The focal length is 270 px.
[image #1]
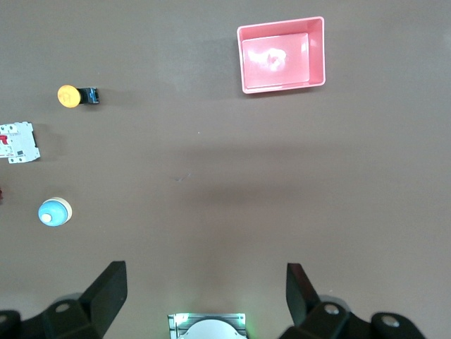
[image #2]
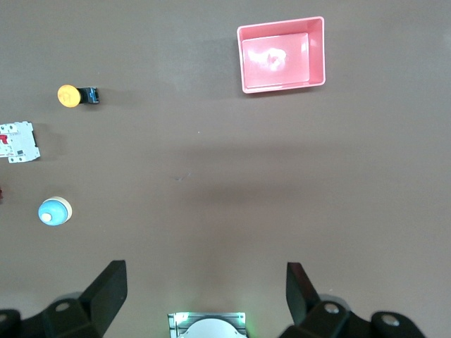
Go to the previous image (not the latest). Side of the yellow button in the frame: left.
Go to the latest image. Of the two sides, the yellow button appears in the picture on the left.
